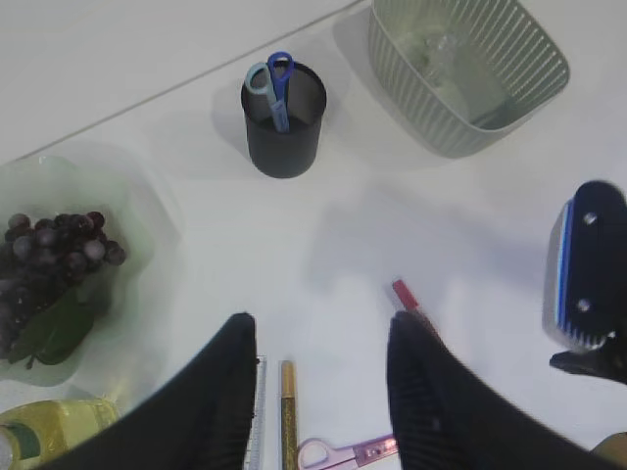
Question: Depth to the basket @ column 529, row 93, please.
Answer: Roughly 562 mm.

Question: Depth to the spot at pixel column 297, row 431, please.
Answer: Roughly 462 mm.

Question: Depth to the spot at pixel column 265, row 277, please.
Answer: Roughly 509 mm.

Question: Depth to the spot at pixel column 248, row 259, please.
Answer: Roughly 514 mm.

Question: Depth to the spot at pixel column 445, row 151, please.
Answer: Roughly 557 mm.

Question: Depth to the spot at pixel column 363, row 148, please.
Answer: Roughly 566 mm.

